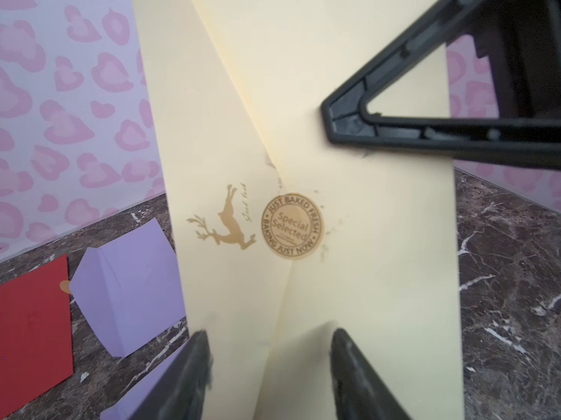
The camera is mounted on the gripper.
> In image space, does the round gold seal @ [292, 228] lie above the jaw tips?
Yes.
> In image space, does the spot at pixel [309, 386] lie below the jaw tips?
Yes.
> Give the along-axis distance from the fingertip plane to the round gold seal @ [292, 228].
The forward offset of the round gold seal @ [292, 228] from the gripper's fingertips along the approach axis is 20 mm.
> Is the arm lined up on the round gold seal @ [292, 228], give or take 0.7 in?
No.
